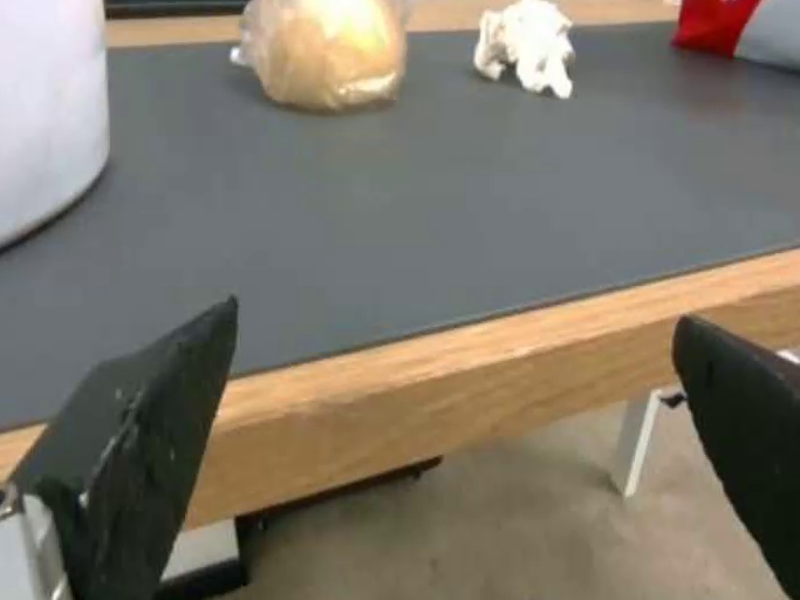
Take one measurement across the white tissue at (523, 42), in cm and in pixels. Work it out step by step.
Real span ≈ 6.2 cm
Edge pixels: (480, 34), (573, 52)
Span in the image = √((573 − 480)² + (52 − 34)²) = 95 px
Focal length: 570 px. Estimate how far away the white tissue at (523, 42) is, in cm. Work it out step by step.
Distance from the camera = focal length × real span / span in the image = 570 × 6.2 / 95 = 37.2 cm
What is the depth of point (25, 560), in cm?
6.8
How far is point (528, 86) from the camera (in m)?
0.369
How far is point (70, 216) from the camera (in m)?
0.212
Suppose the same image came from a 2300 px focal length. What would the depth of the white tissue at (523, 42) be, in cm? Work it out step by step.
Distance from the camera = focal length × real span / span in the image = 2300 × 6.2 / 95 = 150.1 cm
